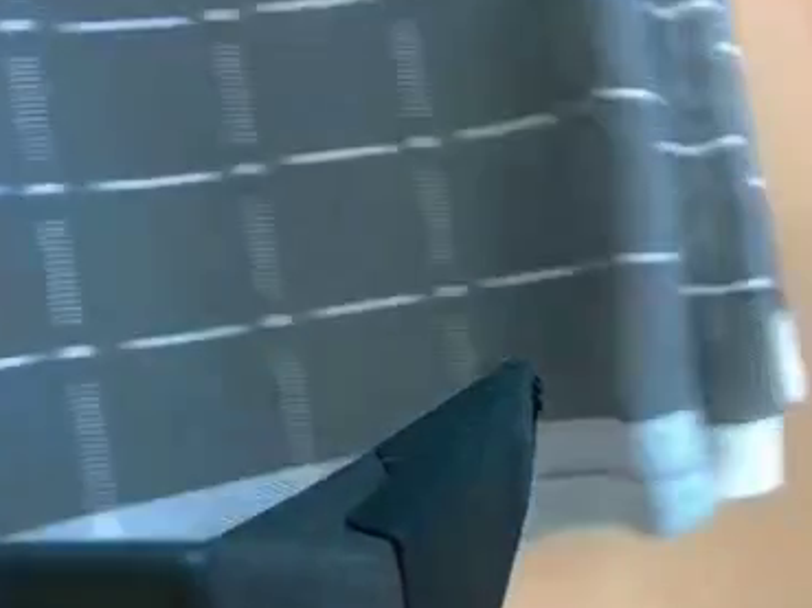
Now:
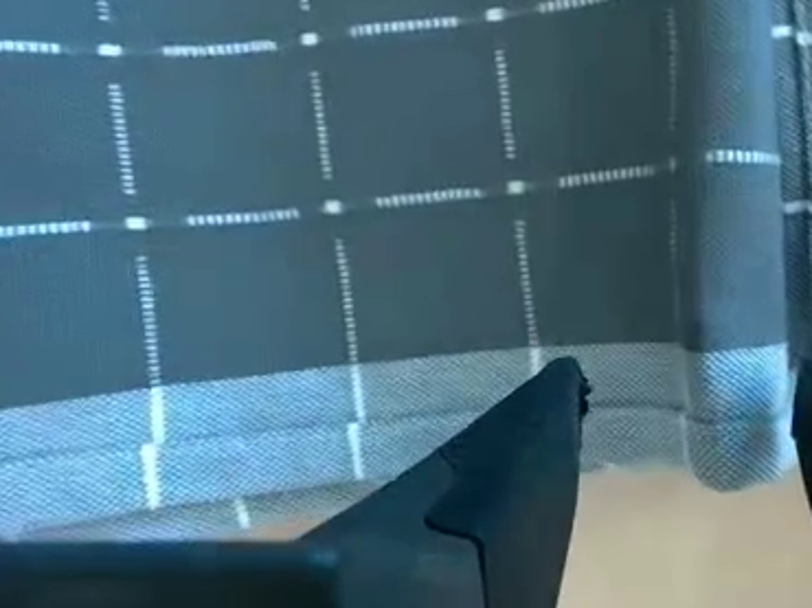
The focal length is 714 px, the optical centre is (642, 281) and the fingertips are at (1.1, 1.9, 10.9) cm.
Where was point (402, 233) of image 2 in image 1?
[344, 339]
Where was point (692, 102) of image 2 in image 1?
[600, 208]
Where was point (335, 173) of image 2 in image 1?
[275, 289]
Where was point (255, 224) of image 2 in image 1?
[197, 343]
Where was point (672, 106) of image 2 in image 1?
[590, 214]
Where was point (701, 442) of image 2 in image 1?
[637, 499]
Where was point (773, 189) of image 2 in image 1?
[676, 279]
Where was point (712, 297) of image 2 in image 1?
[636, 372]
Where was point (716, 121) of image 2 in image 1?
[625, 227]
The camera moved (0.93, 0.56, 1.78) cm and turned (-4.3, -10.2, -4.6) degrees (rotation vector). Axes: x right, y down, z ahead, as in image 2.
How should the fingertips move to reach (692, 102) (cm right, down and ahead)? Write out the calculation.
Same point in image 1: (600, 208)
Lens distortion: small
With the camera's turn undone = (600, 208) rotated by (4.3, 10.2, 4.6) degrees = (736, 155)
Disparity in y = 155 - 102 = 53 px
Pixels from centre = 155 - 281 = -126 px
Depth = (focal length * move down - pixels from centre * move ahead) / disparity = (714 * 0.56 - (-126) * 1.78) / 53 = (399.84 - (-224.28)) / 53 = 624.12 / 53 = 11.8 cm
Right of the camera = (x - centre x) * depth / focal length = (692 - 642) * 11.8 / 714 = 0.8 cm
Down from the camera = (y - centre y) * depth / focal length = (102 - 281) * 11.8 / 714 = -3.0 cm
Offset = (right, down, depth) - fingertips = (0.8, -3.0, 11.8) - (1.1, 1.9, 10.9) = (-0.3, -4.9, 0.9) cm
Would closing now pinch that exact spot? no
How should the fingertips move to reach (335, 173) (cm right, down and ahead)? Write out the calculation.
Same point in image 1: (275, 289)
Lens distortion: small
With the camera's turn undone = (275, 289) rotated by (4.3, 10.2, 4.6) degrees = (425, 214)
Disparity in x = 425 - 335 = 90 px
Pixels from centre = 425 - 642 = -217 px
Depth = (focal length * move right - pixels from centre * move ahead) / disparity = (714 * 0.93 - (-217) * 1.78) / 90 = (664.02 - (-386.26)) / 90 = 1050.28 / 90 = 11.7 cm
Right of the camera = (x - centre x) * depth / focal length = (335 - 642) * 11.7 / 714 = -5.0 cm
Down from the camera = (y - centre y) * depth / focal length = (173 - 281) * 11.7 / 714 = -1.8 cm
Offset = (right, down, depth) - fingertips = (-5.0, -1.8, 11.7) - (1.1, 1.9, 10.9) = (-6.1, -3.7, 0.8) cm
Would closing now pinch that exact spot? no
